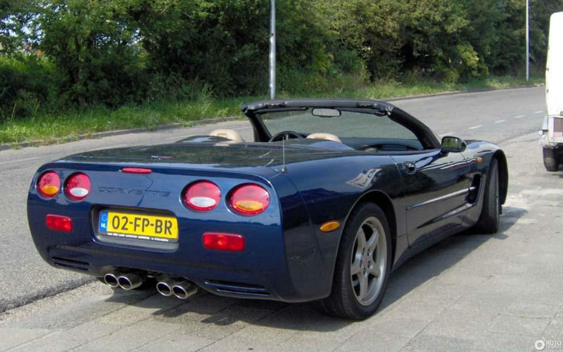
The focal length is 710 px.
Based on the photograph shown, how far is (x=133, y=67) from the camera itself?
22.6 meters

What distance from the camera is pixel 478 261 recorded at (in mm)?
5520

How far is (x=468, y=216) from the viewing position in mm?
5805

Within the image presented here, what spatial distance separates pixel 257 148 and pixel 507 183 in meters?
3.65

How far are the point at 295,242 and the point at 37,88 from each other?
17969mm

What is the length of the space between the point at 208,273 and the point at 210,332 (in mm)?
471

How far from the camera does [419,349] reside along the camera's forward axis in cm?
369

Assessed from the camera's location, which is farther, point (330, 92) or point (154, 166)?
point (330, 92)

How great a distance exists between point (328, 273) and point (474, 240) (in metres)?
2.81

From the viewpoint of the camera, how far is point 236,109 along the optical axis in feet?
75.5

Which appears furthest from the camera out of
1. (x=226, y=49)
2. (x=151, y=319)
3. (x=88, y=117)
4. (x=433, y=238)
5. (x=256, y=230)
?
(x=226, y=49)

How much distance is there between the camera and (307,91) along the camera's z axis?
102ft

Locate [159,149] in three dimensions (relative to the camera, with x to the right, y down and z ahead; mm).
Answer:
(-797, -175, 4656)

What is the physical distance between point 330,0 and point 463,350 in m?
36.0

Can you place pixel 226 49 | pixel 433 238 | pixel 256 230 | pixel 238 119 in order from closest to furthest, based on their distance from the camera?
pixel 256 230 → pixel 433 238 → pixel 238 119 → pixel 226 49

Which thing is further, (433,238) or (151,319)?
(433,238)

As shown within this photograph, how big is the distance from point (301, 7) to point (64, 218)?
88.6ft

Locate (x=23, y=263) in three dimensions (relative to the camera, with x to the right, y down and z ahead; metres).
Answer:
(-2.00, 0.68, 5.52)

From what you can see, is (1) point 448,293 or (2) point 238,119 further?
(2) point 238,119

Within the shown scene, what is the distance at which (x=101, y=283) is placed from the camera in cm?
509

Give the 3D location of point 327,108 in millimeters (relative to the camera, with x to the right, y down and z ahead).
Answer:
(337, -497, 5250)

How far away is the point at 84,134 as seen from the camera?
16.9 m

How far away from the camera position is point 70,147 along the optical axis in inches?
589
